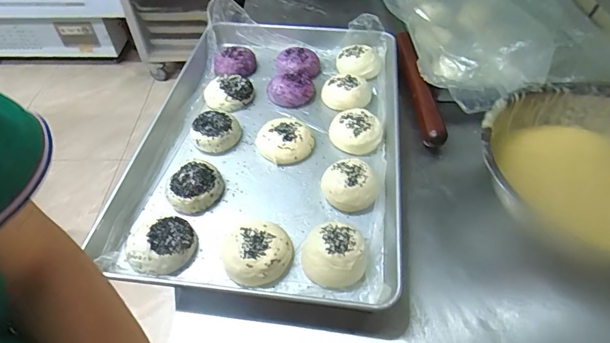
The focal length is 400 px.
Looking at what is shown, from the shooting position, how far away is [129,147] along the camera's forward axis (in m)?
1.932

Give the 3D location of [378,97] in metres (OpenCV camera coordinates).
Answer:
(0.138, -0.139, 0.746)

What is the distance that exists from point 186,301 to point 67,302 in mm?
194

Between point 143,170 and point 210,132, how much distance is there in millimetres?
120

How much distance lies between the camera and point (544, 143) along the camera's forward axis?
25.57 inches

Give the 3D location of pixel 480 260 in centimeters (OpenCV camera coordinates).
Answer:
(24.3, 12.4, 54.6)

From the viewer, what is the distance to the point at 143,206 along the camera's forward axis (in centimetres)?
59.3

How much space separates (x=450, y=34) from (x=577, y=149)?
1.053ft

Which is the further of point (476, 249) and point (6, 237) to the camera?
point (476, 249)

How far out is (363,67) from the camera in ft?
2.547

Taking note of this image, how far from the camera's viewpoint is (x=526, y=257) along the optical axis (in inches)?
21.68

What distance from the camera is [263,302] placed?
19.45 inches

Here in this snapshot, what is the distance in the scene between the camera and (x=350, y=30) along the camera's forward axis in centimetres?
82.0

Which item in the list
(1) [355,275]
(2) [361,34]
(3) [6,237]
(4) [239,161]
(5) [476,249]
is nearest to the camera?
(3) [6,237]

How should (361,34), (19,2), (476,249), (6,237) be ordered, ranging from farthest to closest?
1. (19,2)
2. (361,34)
3. (476,249)
4. (6,237)

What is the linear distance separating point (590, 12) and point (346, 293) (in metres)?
0.832

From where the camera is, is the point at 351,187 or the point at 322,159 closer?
the point at 351,187

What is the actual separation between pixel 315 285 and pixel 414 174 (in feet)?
0.827

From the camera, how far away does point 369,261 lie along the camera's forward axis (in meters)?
0.517

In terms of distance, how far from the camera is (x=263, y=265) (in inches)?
19.46

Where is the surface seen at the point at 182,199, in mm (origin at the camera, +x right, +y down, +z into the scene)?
(-176, 40, 567)

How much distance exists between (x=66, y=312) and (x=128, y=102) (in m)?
2.042

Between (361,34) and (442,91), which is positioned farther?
(361,34)
